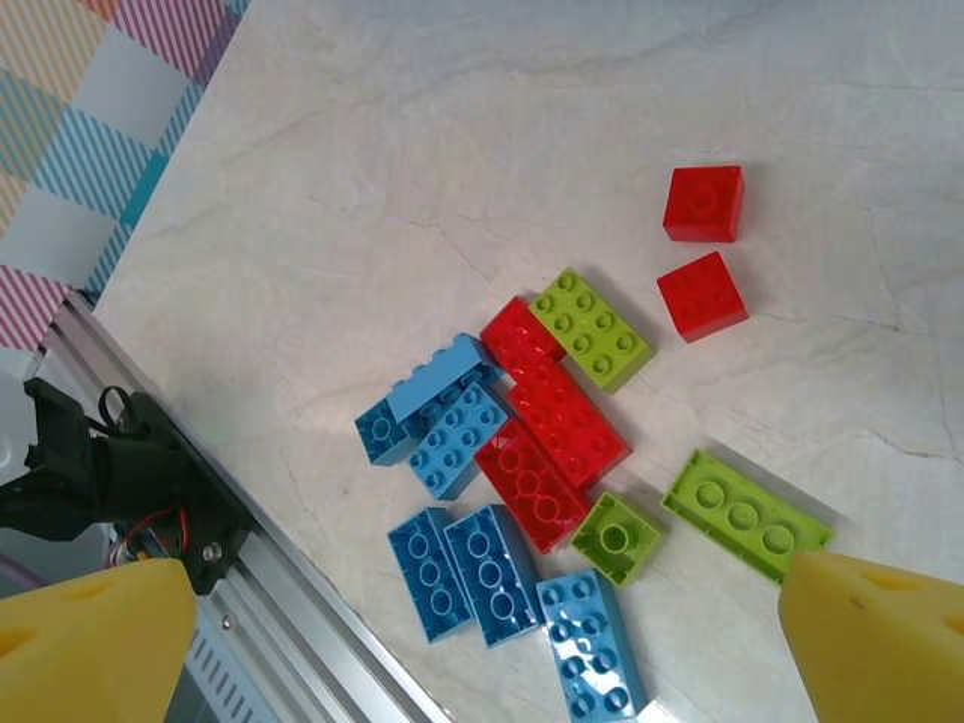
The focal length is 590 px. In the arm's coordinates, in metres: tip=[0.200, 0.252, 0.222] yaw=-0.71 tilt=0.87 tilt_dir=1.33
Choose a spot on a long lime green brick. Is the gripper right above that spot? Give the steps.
Long lime green brick: pixel (741, 515)
Going straight down, the gripper lands at: (702, 555)
Error right in the image ≈ 0.020 m
Error up in the image ≈ 0.017 m
Image right, in the arm's axes = (cos(yaw), sin(yaw)) = (cos(-0.71), sin(-0.71)) = (0.758, -0.652)
Image up, in the arm's axes = (-sin(yaw), cos(yaw)) = (0.652, 0.758)
Move = error right × image right + error up × image up = 0.020 × (0.758, -0.652) + 0.017 × (0.652, 0.758) = (0.026, 0.000) m
Target = tip + move = (0.200, 0.252) + (0.026, 0.000) = (0.226, 0.252) m
Length of the move = √(0.026² + 0.000²) = 0.026 m
Lined up (within 0.02 m)? 0.026 ≥ 0.02, so no
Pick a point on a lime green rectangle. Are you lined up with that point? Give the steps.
Lime green rectangle: pixel (618, 538)
Going straight down, the gripper lands at: (702, 555)
Error right in the image ≈ -0.036 m
Error up in the image ≈ 0.008 m
Image right, in the arm's axes = (cos(yaw), sin(yaw)) = (cos(-0.71), sin(-0.71)) = (0.758, -0.652)
Image up, in the arm's axes = (-sin(yaw), cos(yaw)) = (0.652, 0.758)
Move = error right × image right + error up × image up = -0.036 × (0.758, -0.652) + 0.008 × (0.652, 0.758) = (-0.022, 0.030) m
Target = tip + move = (0.200, 0.252) + (-0.022, 0.030) = (0.178, 0.282) m
Length of the move = √((-0.022)² + 0.030²) = 0.037 m
Lined up (within 0.02 m)? 0.037 ≥ 0.02, so no
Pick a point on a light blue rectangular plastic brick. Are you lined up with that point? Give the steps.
Light blue rectangular plastic brick: pixel (493, 564)
Going straight down, the gripper lands at: (702, 555)
Error right in the image ≈ -0.099 m
Error up in the image ≈ -0.003 m
Image right, in the arm's axes = (cos(yaw), sin(yaw)) = (cos(-0.71), sin(-0.71)) = (0.758, -0.652)
Image up, in the arm's axes = (-sin(yaw), cos(yaw)) = (0.652, 0.758)
Move = error right × image right + error up × image up = -0.099 × (0.758, -0.652) + (-0.003) × (0.652, 0.758) = (-0.077, 0.062) m
Target = tip + move = (0.200, 0.252) + (-0.077, 0.062) = (0.123, 0.314) m
Length of the move = √((-0.077)² + 0.062²) = 0.099 m
Lined up (within 0.02 m)? 0.099 ≥ 0.02, so no
